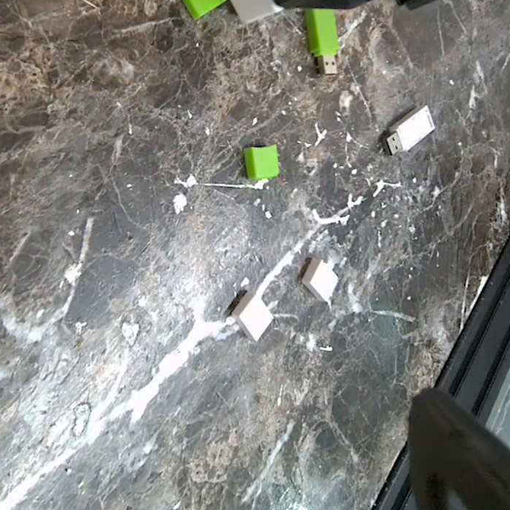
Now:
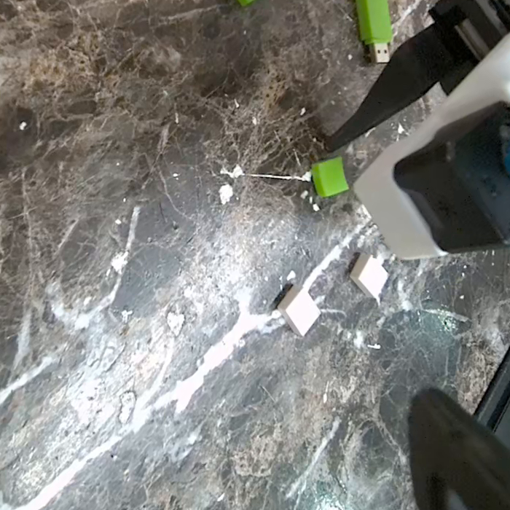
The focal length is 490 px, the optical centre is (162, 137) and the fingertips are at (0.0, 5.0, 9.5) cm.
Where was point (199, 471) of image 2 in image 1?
[155, 480]
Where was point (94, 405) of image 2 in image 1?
[47, 419]
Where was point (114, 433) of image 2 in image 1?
[68, 446]
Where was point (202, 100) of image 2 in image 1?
[155, 112]
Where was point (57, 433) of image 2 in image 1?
[9, 449]
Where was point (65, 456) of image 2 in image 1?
[17, 472]
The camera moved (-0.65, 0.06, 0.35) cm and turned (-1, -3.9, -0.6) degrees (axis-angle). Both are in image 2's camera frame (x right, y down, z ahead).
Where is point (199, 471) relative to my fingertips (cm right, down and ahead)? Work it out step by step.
Same point in image 1: (155, 480)
Lens distortion: small
Corrected for the turn = (155, 480) rotated by (1, 3.9, 0.6) degrees = (185, 468)
Parallax in x = 185 - 199 = -14 px
Pixels from centre = 185 - 162 = 23 px
Depth = (focal length * move right - pixels from centre * move ahead) / parallax = (490 * (-0.65) - 23 * 0.35) / (-14) = (-318.5 - 8.05) / (-14) = -326.55 / (-14) = 23.3 cm
Right of the camera ~ 1.7 cm
Down from the camera ~ 14.9 cm
Offset = (right, down, depth) - fingertips = (1.7, 14.9, 23.3) - (0.0, 5.0, 9.5) = (1.7, 9.9, 13.8) cm
Would closing now pinch that exact spot? no
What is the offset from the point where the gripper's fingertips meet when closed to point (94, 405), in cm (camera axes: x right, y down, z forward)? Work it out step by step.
Same point in image 1: (47, 419)
Lens distortion: small
Corrected for the turn = (47, 419) rotated by (1, 3.9, 0.6) degrees = (80, 403)
Parallax in x = 80 - 94 = -14 px
Pixels from centre = 80 - 162 = -82 px
Depth = (focal length * move right - pixels from centre * move ahead) / parallax = (490 * (-0.65) - (-82) * 0.35) / (-14) = (-318.5 - (-28.7)) / (-14) = -289.8 / (-14) = 20.7 cm
Right of the camera ~ -2.9 cm
Down from the camera ~ 10.6 cm
Offset = (right, down, depth) - fingertips = (-2.9, 10.6, 20.7) - (0.0, 5.0, 9.5) = (-2.9, 5.6, 11.2) cm
Would closing now pinch that exact spot? no
